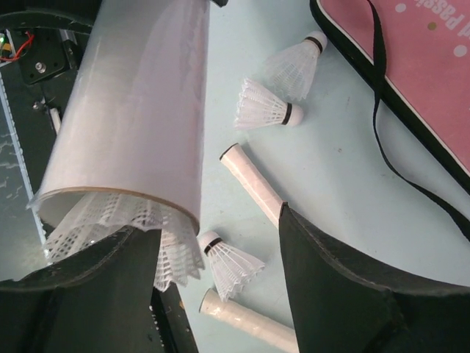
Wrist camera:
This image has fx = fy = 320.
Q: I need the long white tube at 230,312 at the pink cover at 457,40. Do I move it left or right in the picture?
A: right
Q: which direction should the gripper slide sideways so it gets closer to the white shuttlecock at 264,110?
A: right
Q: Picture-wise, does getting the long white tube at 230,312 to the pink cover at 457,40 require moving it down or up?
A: up
